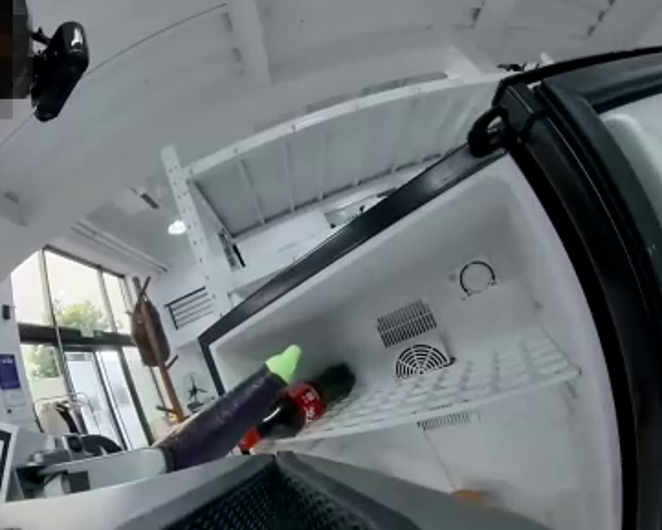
The distance between the lens and point [375, 85] is 73.4 inches.
When point [253, 219] and point [224, 272] are compared by distance to the camera, the closer is point [224, 272].
Measured in 3D, the distance from point [189, 303] to point [375, 85] is 235.0 inches.
Comparing point [189, 303] with point [43, 142], the nearer to the camera is point [43, 142].
In the depth comparison of point [279, 345] and point [43, 165], the closer one is point [279, 345].
